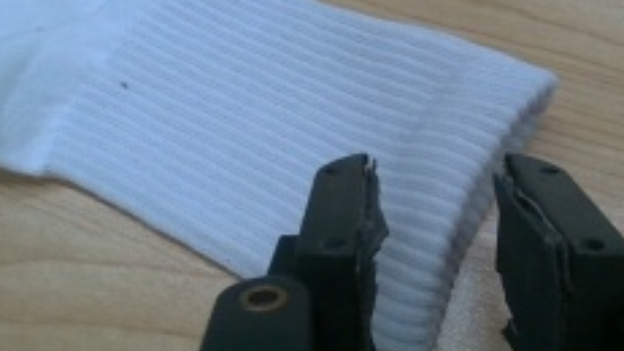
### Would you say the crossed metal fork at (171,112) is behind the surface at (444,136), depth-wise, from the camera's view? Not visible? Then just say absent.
absent

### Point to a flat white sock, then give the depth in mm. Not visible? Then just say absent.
(220,101), 153 millimetres

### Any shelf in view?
nope

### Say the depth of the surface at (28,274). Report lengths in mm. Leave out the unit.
143

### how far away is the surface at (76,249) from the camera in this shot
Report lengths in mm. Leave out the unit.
144

